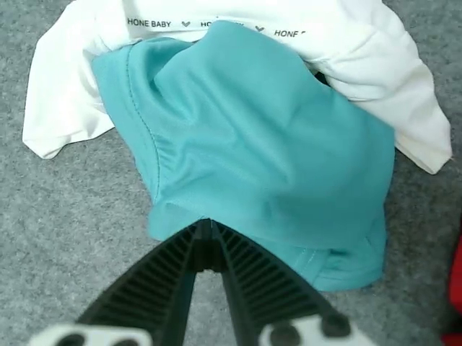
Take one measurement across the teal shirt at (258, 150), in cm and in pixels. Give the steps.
Actual size ~ 18.1 cm
Edges: (104, 102), (386, 190)
Size in pixels = sqrt((386 - 104)**2 + (190 - 102)**2) = 295 px
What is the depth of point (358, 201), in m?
0.194
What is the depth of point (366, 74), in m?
0.190
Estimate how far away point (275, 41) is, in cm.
17.5
